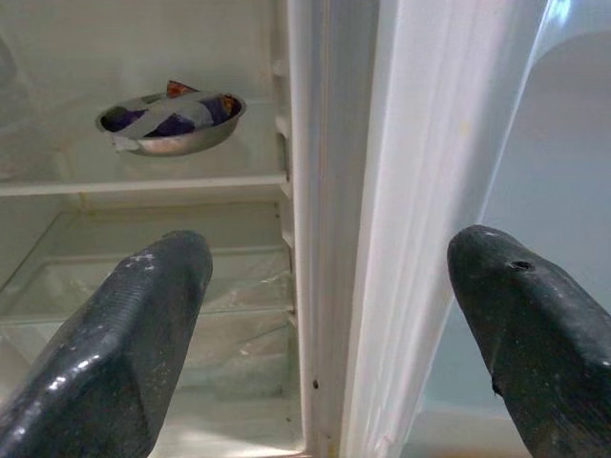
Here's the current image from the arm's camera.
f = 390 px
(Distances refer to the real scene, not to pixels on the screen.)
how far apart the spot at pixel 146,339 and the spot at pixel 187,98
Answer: About 46.7 centimeters
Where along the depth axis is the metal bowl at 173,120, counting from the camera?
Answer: About 43.8 centimeters
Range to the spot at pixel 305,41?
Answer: About 20.7 centimeters
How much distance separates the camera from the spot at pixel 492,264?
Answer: About 8.1 centimeters
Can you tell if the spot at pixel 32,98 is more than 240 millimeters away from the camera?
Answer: Yes
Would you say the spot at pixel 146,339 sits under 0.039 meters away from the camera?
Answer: No
